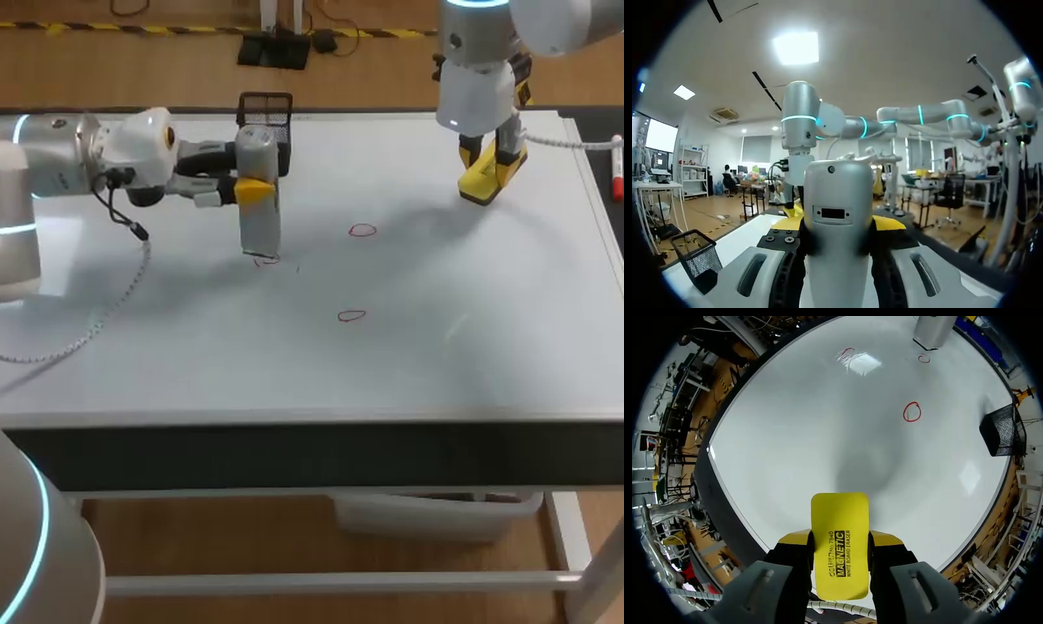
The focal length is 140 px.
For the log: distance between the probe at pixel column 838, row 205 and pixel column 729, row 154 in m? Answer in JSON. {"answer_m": 5.91}
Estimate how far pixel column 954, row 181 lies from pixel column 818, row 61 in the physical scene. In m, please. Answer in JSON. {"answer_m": 3.05}
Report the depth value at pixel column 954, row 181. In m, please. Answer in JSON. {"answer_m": 1.79}
